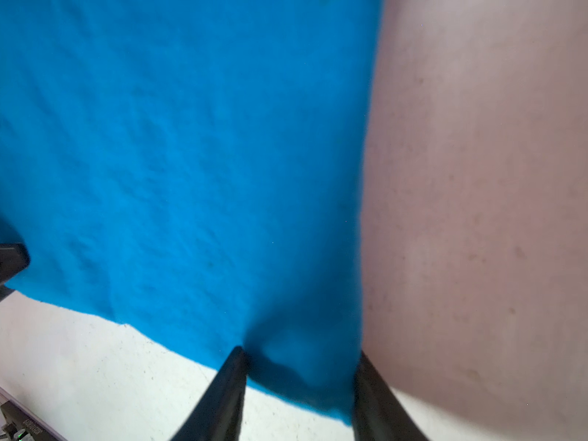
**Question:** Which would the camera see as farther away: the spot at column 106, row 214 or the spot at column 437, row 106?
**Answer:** The spot at column 106, row 214

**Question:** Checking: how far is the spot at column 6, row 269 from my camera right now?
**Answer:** 144 millimetres

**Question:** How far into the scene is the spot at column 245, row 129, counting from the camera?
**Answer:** 65 millimetres

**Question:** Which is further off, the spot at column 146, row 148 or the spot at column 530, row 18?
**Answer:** The spot at column 146, row 148

